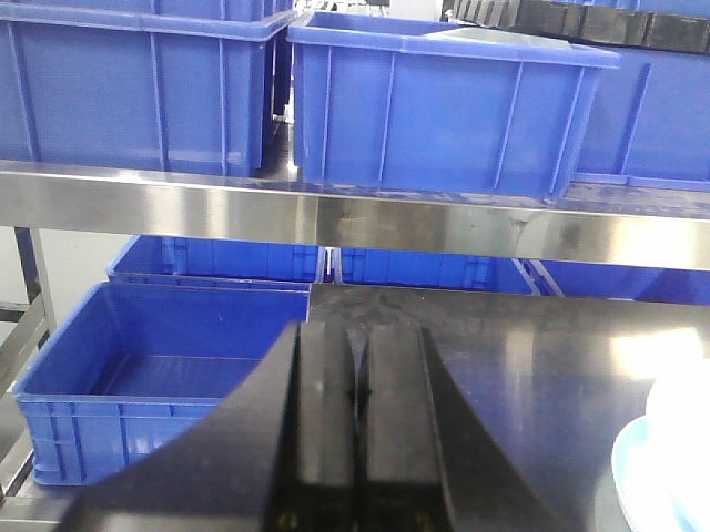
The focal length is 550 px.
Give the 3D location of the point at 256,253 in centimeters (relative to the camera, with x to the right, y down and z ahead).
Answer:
(-21.0, 2.5, 135.2)

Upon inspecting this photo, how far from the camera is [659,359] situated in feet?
1.686

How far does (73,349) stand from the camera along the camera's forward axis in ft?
3.057

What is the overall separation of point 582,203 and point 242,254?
903mm

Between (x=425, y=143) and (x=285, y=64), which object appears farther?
(x=285, y=64)

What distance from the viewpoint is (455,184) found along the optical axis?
2.046 ft

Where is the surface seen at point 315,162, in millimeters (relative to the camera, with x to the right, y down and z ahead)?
(-29, -92, 615)

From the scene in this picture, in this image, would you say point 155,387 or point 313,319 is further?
point 155,387

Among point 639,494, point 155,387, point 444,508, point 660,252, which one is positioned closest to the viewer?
point 444,508

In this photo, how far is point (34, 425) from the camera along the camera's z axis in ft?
2.500

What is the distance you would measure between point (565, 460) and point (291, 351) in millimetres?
360

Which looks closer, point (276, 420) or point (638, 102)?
point (276, 420)

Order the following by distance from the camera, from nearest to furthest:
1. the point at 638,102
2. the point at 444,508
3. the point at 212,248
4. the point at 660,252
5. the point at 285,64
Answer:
1. the point at 444,508
2. the point at 660,252
3. the point at 638,102
4. the point at 285,64
5. the point at 212,248

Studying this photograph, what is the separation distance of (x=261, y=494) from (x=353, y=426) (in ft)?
0.100

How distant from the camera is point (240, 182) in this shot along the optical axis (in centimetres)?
58.4

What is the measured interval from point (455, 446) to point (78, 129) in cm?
60.1

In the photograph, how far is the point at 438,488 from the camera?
7.1 centimetres

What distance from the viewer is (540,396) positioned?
0.454m

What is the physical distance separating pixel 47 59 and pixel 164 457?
0.590 metres

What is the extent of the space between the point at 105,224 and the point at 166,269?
0.811m

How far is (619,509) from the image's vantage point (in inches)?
14.03

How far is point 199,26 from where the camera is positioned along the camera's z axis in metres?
0.527

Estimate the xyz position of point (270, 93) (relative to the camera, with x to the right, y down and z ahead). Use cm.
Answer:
(-8.7, -18.3, 66.7)
